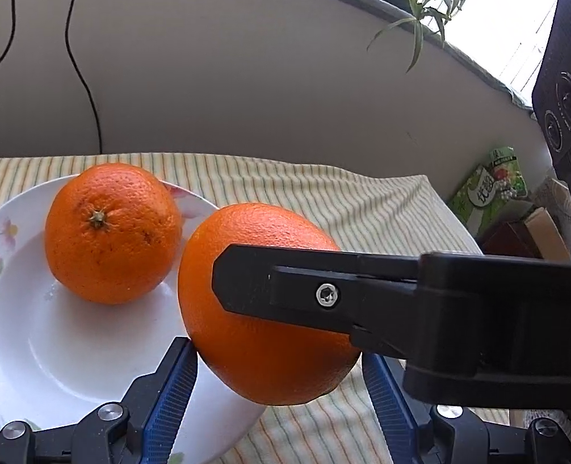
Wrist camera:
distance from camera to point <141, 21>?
29.6 cm.
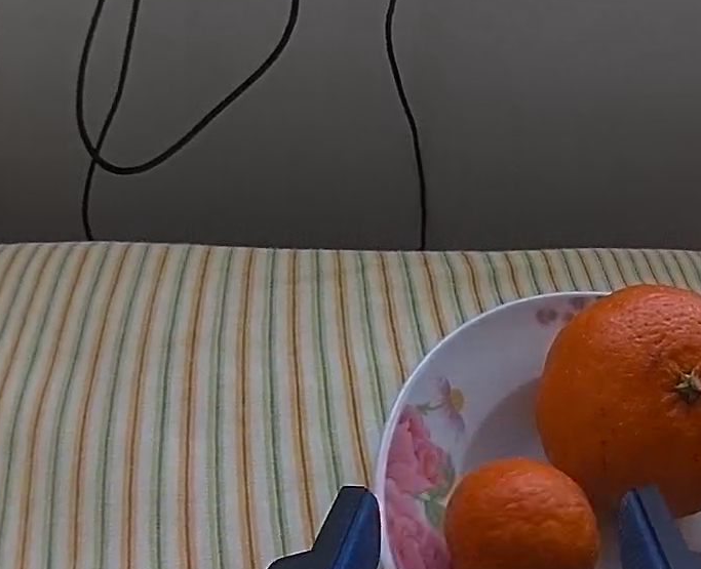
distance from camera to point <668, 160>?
42.1 cm.
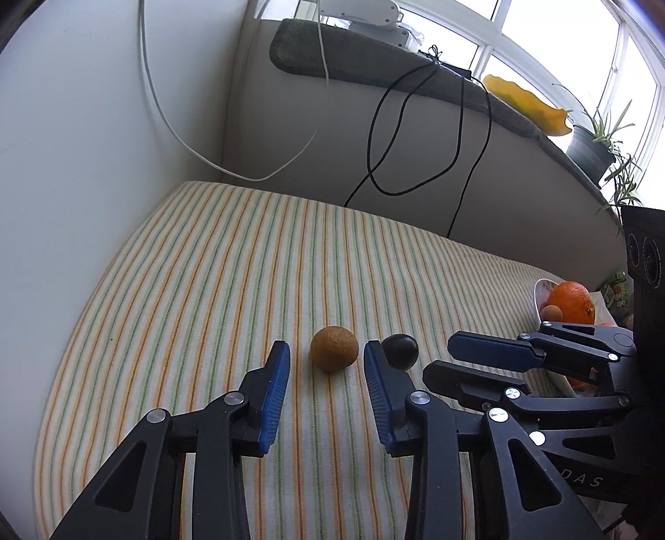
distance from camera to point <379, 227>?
25.5 cm.
